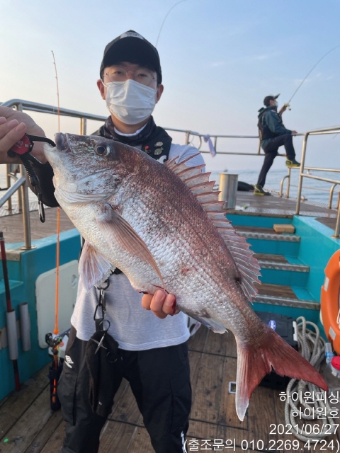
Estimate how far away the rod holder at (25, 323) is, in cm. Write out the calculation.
Endpoints: (24, 302), (26, 351)
Actual span ~ 39.0 cm
Span in pixels = sqrt((26 - 24)**2 + (351 - 302)**2) = 49 px
Focal length ~ 300 px
Depth = focal length * actual span / span in pixels = 300 * 39.0 / 49 = 238.8 cm
